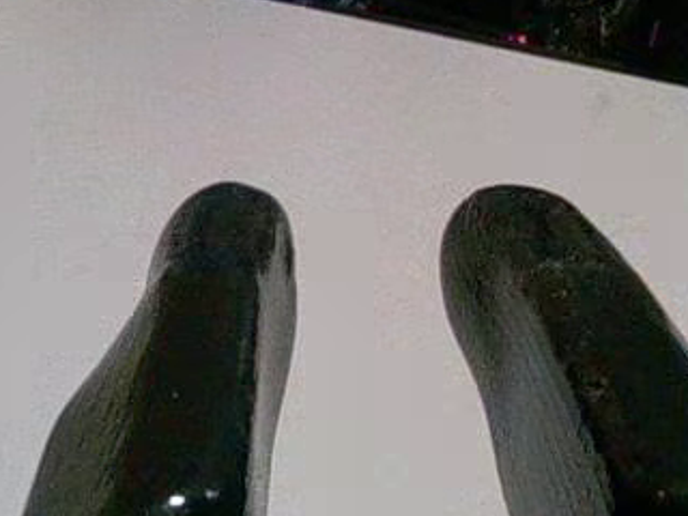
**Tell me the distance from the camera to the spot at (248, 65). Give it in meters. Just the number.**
0.434

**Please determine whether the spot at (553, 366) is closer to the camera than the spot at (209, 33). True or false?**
True.

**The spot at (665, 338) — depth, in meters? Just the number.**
0.073

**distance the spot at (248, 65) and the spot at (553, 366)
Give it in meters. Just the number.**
0.382

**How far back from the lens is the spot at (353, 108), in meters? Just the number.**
0.400

